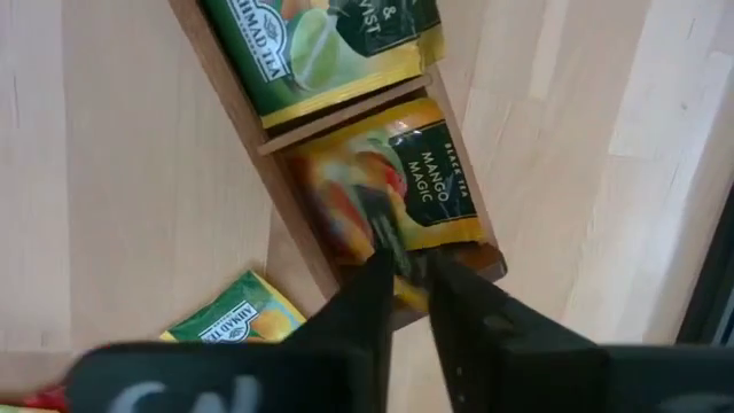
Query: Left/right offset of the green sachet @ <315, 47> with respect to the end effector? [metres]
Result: Left: 0.028 metres.
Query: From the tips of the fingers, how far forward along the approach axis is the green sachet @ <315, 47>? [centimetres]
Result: 4.6 centimetres.
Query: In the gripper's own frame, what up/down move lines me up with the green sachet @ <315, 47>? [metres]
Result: Up: 0.062 metres.
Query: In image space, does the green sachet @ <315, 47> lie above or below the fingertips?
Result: Above.
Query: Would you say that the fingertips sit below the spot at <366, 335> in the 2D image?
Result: No.
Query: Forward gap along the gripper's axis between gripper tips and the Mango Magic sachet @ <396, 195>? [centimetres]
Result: 4.9 centimetres.
